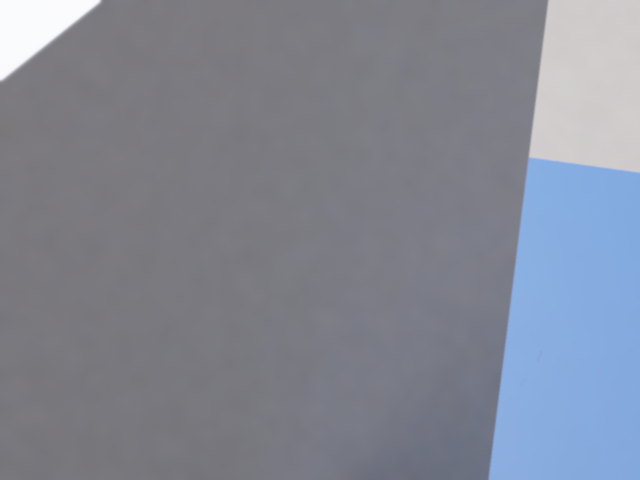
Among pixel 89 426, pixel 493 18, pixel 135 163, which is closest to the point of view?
pixel 135 163

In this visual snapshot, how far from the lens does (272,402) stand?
614 millimetres

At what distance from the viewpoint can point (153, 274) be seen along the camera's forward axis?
520 mm

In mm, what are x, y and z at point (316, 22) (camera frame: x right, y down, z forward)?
(-1, -48, 517)

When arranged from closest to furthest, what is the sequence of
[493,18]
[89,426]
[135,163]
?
1. [135,163]
2. [89,426]
3. [493,18]

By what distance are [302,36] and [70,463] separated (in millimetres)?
113

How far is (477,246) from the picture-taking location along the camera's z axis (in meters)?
0.67

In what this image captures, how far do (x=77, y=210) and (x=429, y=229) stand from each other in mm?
178

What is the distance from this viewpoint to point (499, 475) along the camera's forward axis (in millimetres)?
960

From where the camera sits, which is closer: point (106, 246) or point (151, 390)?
point (106, 246)

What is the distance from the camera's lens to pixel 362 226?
1.966 ft

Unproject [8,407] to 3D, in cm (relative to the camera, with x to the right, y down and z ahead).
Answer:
(-6.7, 3.6, 50.0)

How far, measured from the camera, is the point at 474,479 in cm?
79.2

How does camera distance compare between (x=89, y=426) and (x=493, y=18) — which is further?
(x=493, y=18)

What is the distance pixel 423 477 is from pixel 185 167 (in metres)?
0.27

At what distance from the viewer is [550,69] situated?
2.23 meters

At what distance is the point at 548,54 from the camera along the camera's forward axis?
224.4 centimetres

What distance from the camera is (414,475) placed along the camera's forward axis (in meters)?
0.74

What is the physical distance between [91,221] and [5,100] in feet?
0.18

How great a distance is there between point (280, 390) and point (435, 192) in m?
0.07

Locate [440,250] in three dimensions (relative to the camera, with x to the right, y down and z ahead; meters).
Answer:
(0.034, 0.003, 0.652)

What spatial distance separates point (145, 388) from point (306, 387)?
0.287 ft

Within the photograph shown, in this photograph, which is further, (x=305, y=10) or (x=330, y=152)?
(x=330, y=152)
